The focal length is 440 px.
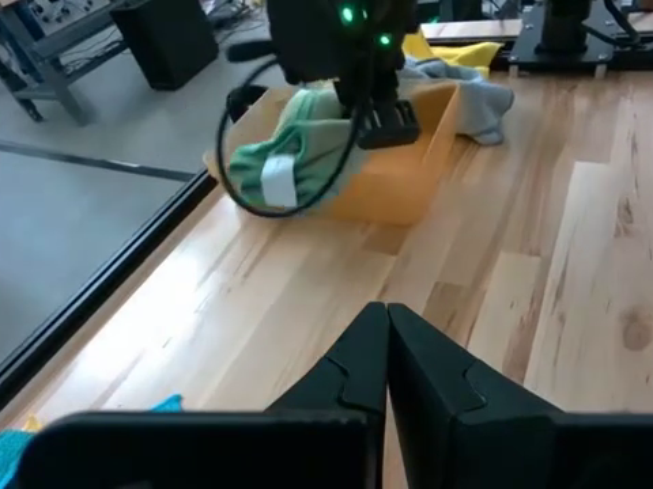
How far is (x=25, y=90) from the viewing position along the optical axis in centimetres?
327.3

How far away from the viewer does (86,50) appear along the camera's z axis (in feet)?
11.560

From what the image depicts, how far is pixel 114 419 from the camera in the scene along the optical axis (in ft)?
0.113

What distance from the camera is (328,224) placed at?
1.551 ft

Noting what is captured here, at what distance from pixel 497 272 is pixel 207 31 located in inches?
140.29

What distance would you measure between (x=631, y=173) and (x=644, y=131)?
0.077 meters

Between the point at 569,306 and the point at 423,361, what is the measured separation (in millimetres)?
313

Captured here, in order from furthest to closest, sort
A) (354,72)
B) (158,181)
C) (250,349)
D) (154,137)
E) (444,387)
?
(154,137) → (158,181) → (250,349) → (354,72) → (444,387)

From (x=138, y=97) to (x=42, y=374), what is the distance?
3.367 meters

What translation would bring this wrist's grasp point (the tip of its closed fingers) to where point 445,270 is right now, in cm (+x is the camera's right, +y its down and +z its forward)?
(9.0, 0.4, 28.0)

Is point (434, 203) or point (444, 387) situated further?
point (434, 203)

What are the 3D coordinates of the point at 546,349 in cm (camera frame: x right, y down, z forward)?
(16.1, 7.7, 31.2)

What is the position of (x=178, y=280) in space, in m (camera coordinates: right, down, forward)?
(-0.153, 0.038, 0.469)

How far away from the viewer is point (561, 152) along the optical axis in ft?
1.511

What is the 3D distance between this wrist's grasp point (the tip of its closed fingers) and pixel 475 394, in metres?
0.048

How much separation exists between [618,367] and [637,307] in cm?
5.6

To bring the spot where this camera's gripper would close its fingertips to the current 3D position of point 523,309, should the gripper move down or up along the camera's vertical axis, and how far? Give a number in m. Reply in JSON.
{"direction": "down", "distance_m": 0.032}

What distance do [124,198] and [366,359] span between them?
8.332ft

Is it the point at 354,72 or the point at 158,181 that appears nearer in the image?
the point at 354,72

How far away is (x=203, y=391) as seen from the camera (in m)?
0.364

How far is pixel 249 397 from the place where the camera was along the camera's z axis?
35.0 centimetres

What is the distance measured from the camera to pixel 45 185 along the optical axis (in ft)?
8.828

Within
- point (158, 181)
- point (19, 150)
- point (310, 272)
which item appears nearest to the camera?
point (310, 272)

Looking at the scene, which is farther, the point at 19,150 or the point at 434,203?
the point at 19,150

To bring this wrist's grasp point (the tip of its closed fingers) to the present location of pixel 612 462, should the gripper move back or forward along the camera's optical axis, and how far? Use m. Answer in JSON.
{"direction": "back", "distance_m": 0.074}

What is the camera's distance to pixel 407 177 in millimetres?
397

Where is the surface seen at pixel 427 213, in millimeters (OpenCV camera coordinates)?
(104, -31, 446)
